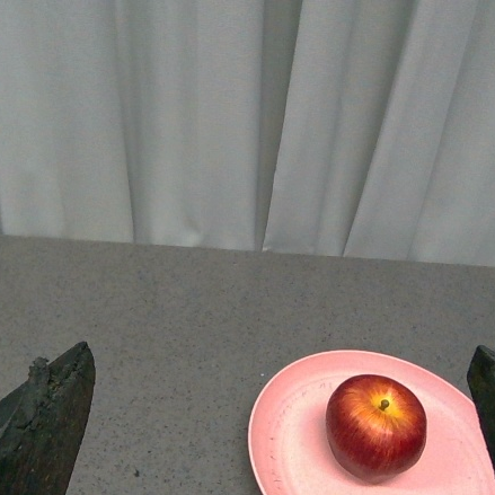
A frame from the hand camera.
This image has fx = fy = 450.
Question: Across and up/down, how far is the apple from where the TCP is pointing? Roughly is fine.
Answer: right 4 inches / down 8 inches

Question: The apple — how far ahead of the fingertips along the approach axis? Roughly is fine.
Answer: 7 inches

